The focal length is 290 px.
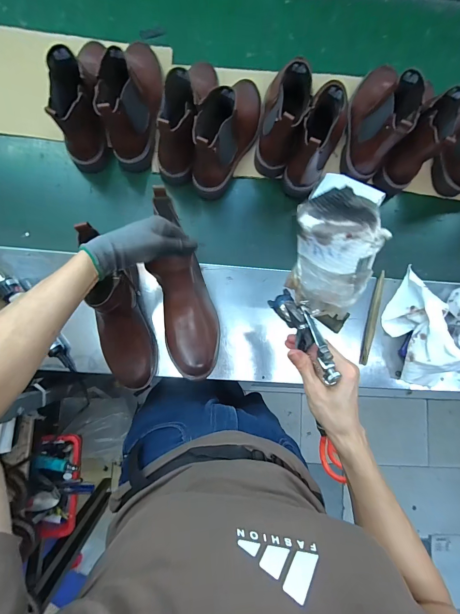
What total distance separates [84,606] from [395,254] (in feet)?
2.628

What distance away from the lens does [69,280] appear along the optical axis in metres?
0.320

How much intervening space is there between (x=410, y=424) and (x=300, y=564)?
1628 millimetres

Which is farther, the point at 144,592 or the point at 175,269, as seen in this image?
the point at 175,269

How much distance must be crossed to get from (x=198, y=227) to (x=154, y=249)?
280 millimetres

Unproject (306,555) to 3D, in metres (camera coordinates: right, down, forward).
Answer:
(0.056, 0.184, 0.218)

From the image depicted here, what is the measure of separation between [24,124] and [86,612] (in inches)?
40.50

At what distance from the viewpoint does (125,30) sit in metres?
0.703

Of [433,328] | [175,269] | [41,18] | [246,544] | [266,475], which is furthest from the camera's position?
[41,18]

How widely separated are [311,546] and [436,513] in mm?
1720

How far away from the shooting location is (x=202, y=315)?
19.40 inches

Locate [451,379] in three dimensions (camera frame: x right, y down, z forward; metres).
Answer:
(0.467, 0.153, 0.619)

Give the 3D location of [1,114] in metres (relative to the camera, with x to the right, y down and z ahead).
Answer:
(-0.588, -0.493, 0.754)

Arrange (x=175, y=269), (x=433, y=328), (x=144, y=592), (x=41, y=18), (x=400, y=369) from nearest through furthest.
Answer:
(x=144, y=592) → (x=175, y=269) → (x=433, y=328) → (x=400, y=369) → (x=41, y=18)

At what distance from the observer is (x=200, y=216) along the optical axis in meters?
0.645

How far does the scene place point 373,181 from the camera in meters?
0.691

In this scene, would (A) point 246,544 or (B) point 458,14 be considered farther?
(B) point 458,14

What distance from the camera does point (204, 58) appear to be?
2.331ft

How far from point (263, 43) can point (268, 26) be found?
4.9 cm

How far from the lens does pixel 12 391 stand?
28.0 cm

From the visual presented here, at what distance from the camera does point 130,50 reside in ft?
2.052

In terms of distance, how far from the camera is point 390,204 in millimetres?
699

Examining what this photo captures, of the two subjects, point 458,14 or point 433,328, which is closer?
point 433,328
